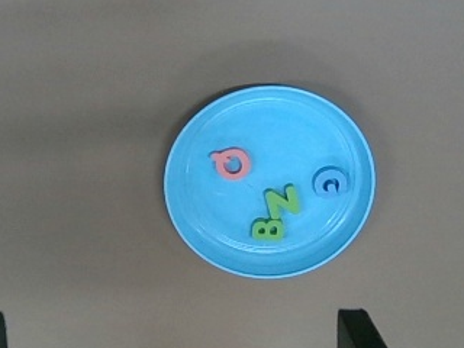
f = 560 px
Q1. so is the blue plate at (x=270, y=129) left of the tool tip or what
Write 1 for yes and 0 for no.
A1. 0

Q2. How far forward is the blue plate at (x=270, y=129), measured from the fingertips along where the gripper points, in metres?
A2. 0.372 metres

